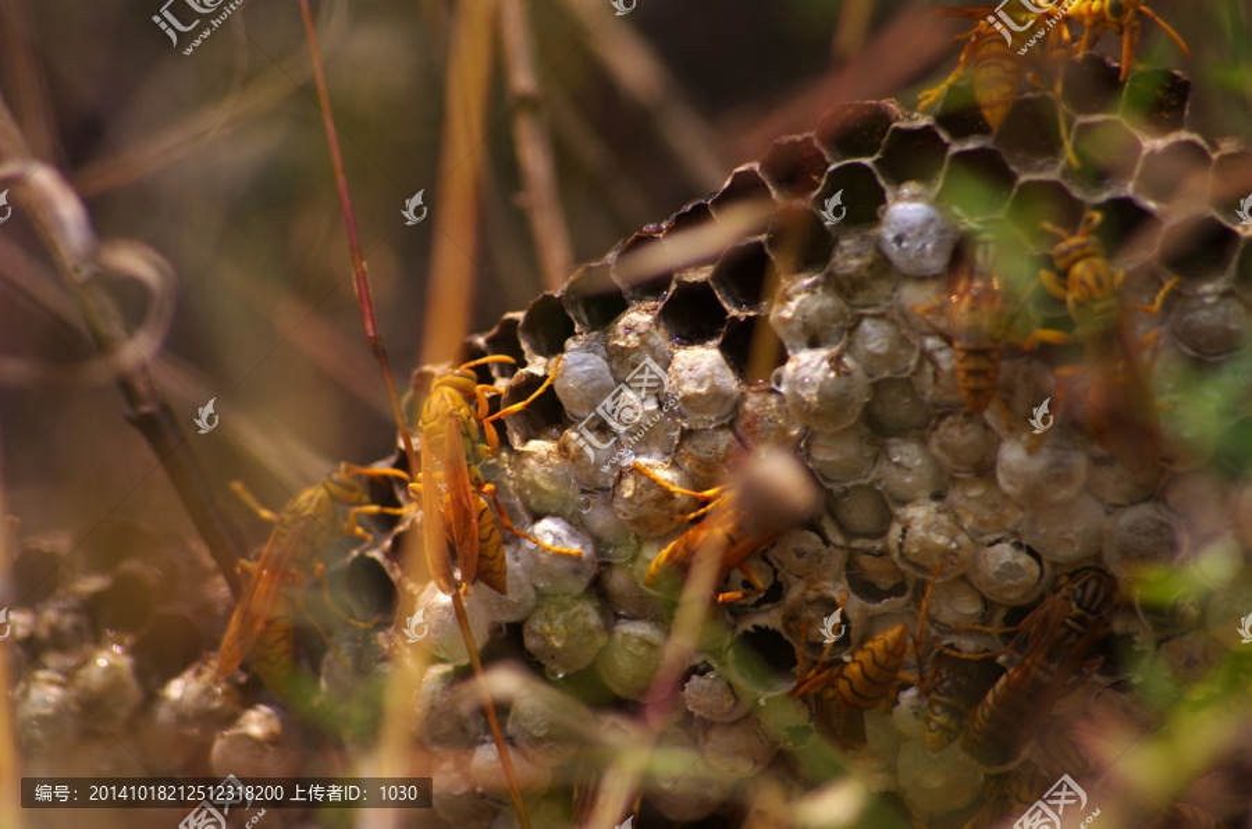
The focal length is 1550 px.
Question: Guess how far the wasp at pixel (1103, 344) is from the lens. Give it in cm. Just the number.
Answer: 11.1

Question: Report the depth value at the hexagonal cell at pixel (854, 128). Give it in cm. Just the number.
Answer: 12.2

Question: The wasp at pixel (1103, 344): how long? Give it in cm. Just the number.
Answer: 1.9

